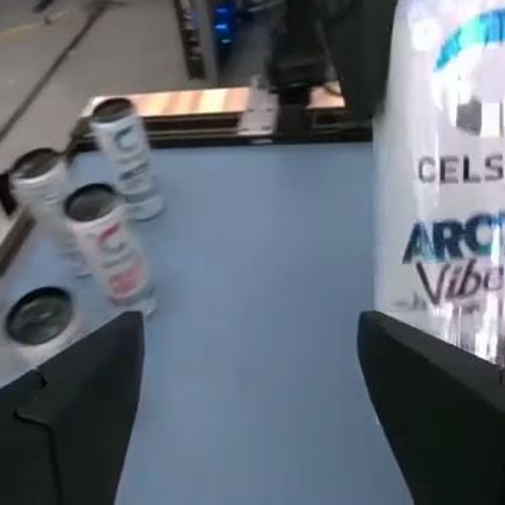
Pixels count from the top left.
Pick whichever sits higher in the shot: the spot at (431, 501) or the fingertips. the fingertips
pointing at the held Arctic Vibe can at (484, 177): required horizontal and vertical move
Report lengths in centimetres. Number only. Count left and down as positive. (-9.1, -2.3)
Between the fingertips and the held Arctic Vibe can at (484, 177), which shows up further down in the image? the fingertips
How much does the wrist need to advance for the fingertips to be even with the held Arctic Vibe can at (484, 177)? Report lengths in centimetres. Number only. 7.2
